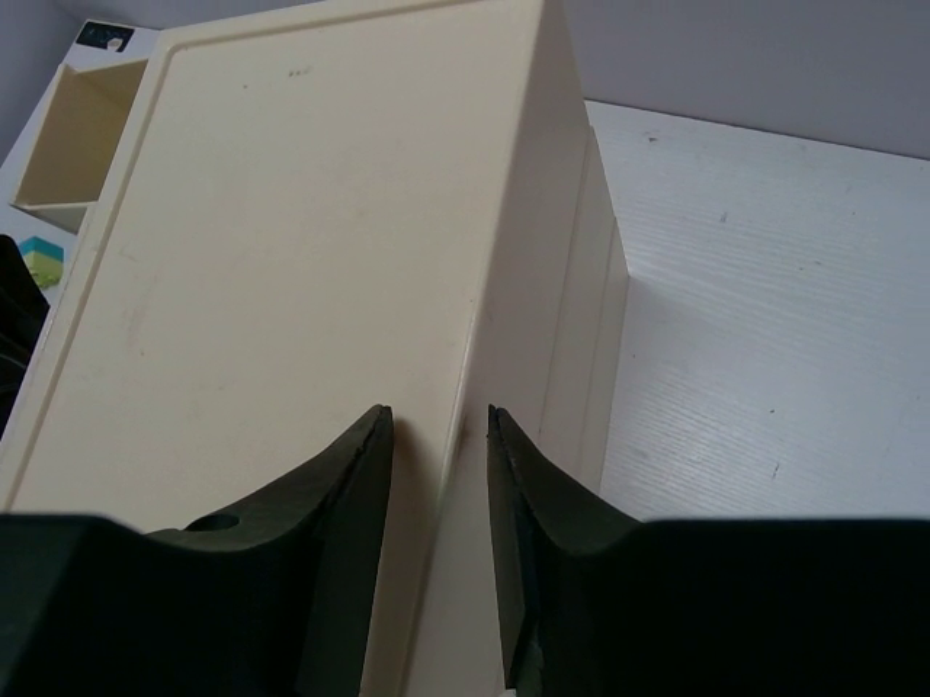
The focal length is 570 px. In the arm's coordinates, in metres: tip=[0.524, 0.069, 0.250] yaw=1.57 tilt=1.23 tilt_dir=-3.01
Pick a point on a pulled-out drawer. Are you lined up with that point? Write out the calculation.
Pulled-out drawer: pixel (80, 138)
Going straight down, the gripper lands at: (441, 420)
Offset right in the picture: about -0.193 m
Offset up in the picture: about 0.151 m
Picture right, in the arm's axes = (cos(yaw), sin(yaw)) = (cos(1.57), sin(1.57)) = (0.001, 1.000)
Picture up, in the arm's axes = (-sin(yaw), cos(yaw)) = (-1.000, 0.001)
Move = offset right * picture right + offset up * picture up = -0.193 * (0.001, 1.000) + 0.151 * (-1.000, 0.001) = (-0.151, -0.193) m
Goal = tip + move = (0.524, 0.069) + (-0.151, -0.193) = (0.373, -0.124) m
Distance to move = sqrt((-0.151)^2 + (-0.193)^2) = 0.245 m
Lined up (within 0.02 m)? 0.245 >= 0.02, so no
